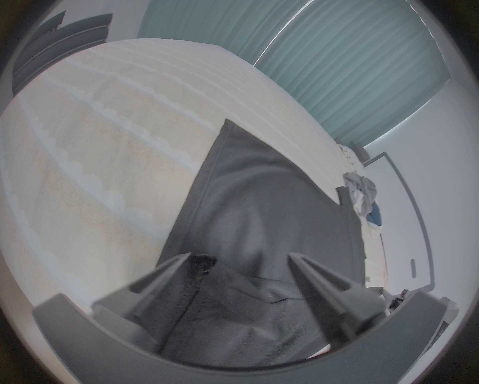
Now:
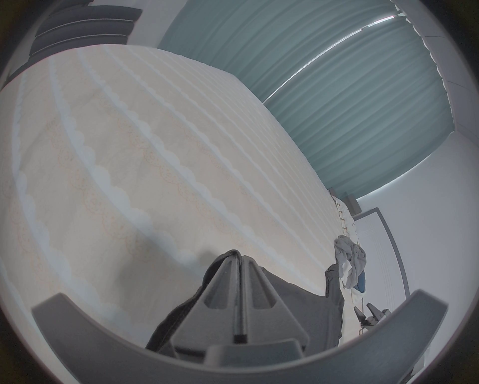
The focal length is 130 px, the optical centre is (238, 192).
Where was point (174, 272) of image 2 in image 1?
[218, 136]
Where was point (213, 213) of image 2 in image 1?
[234, 116]
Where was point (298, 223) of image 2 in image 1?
[301, 143]
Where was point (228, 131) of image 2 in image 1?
[231, 81]
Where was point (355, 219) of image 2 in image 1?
[364, 165]
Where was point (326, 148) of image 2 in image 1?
[325, 98]
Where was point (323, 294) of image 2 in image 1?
[337, 202]
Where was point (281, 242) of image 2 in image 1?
[288, 146]
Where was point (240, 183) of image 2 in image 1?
[248, 107]
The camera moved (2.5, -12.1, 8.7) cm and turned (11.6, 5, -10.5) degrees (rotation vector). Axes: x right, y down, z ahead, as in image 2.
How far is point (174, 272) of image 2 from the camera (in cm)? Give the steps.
Same point in image 1: (218, 136)
Lens distortion: too large to triangulate
Depth by eye ~ 9.8 cm
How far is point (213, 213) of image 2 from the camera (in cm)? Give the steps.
Same point in image 1: (234, 116)
Lens distortion: too large to triangulate
Depth by eye ~ 15.7 cm
